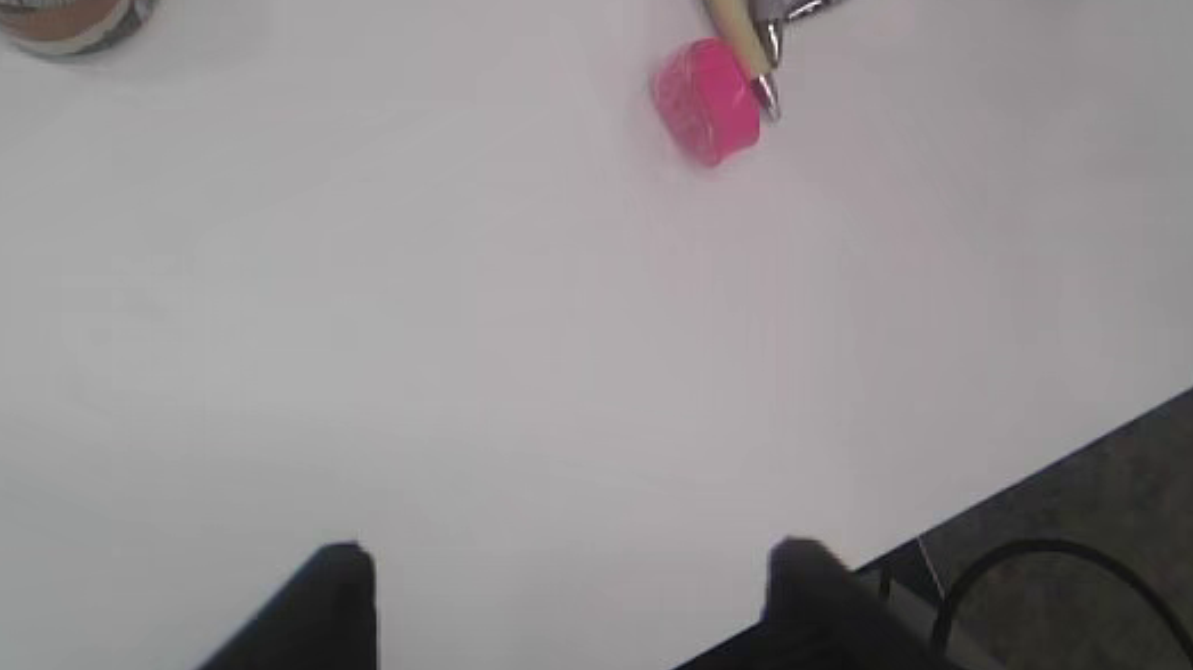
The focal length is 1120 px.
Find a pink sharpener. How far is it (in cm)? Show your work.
Position in the image: (699, 90)
Opposite edges: (681, 51), (732, 153)
Apparent span = sqrt((732 - 681)^2 + (153 - 51)^2) = 114 px
Physical span: about 3.7 cm
Distance = focal length * physical span / apparent span = 1120 * 3.7 / 114 = 36.4 cm
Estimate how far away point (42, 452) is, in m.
0.34
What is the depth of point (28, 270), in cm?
34.2
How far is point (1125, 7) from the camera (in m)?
0.43
